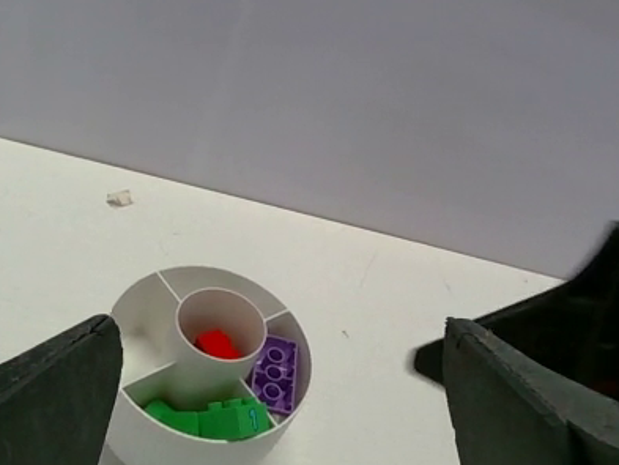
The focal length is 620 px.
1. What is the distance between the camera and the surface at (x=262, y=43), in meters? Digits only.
0.588
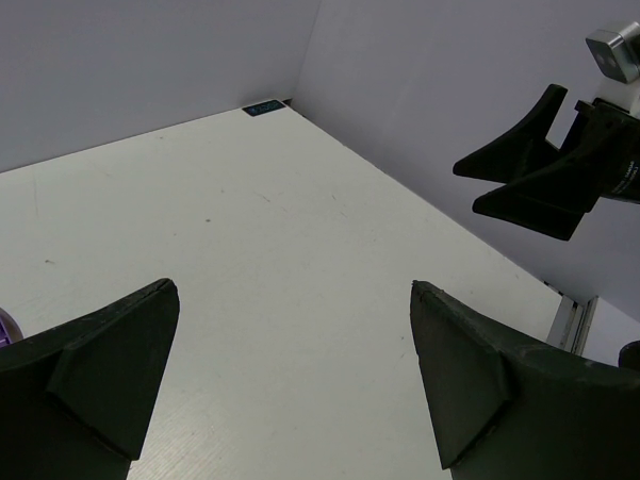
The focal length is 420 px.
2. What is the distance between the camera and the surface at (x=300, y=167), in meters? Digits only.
0.768
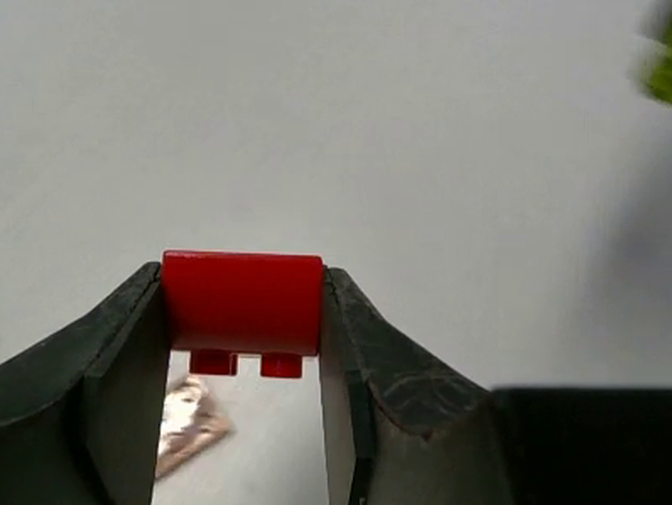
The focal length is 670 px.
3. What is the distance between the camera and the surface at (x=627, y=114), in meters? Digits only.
0.386
